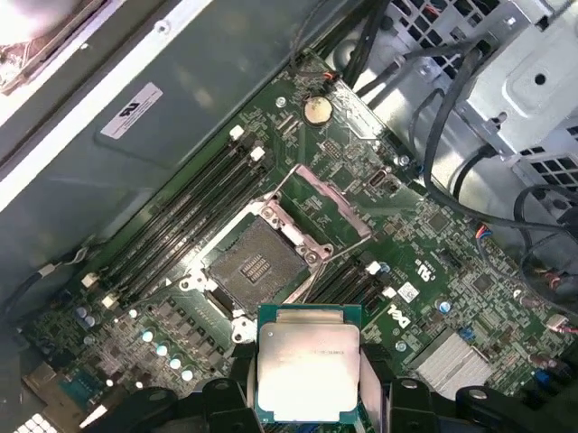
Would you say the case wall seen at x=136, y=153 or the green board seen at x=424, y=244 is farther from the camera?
The green board
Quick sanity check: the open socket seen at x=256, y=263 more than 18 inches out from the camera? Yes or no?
No
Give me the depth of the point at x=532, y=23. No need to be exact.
About 7 inches
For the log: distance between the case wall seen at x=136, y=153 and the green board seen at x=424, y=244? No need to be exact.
About 8 inches
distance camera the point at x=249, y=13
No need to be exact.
About 6 inches
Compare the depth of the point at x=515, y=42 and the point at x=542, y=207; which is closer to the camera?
The point at x=515, y=42
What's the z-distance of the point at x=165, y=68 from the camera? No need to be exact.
About 6 inches
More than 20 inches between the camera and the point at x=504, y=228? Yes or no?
No
